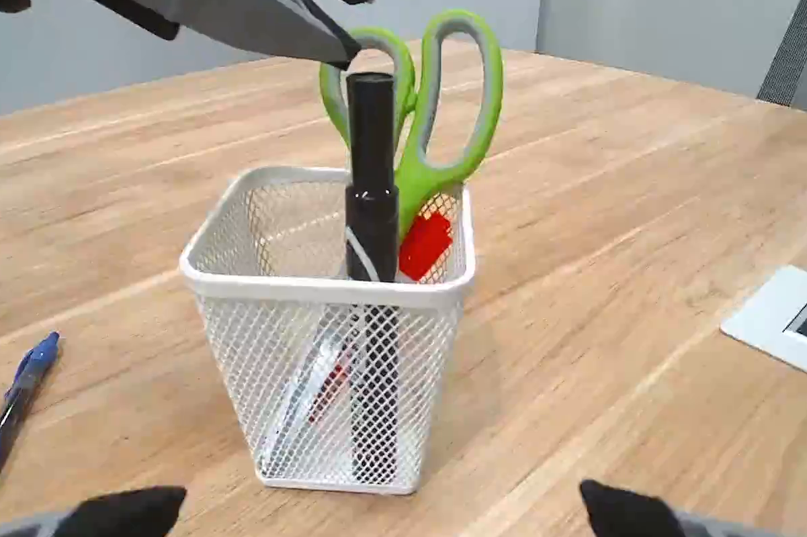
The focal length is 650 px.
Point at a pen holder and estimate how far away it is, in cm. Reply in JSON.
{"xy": [331, 364], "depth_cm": 22.4}
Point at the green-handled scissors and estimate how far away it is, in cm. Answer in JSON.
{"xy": [420, 180], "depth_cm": 25.7}
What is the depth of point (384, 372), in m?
0.224
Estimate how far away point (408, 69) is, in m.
0.261
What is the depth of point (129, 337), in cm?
36.5
